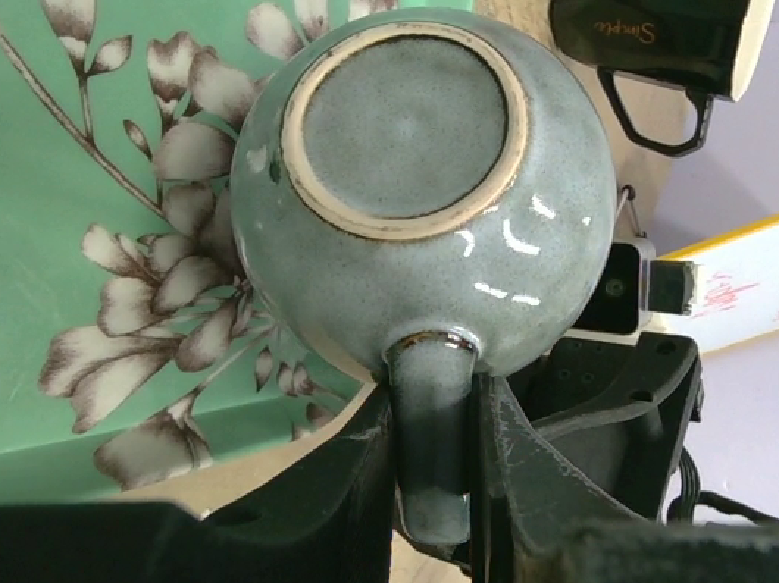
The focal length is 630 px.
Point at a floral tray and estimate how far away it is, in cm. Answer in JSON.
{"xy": [75, 363], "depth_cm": 17.5}
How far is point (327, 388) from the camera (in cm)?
27.0
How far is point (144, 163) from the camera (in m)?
0.17
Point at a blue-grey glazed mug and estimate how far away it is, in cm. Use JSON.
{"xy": [422, 179], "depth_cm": 11.3}
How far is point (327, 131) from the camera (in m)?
0.11
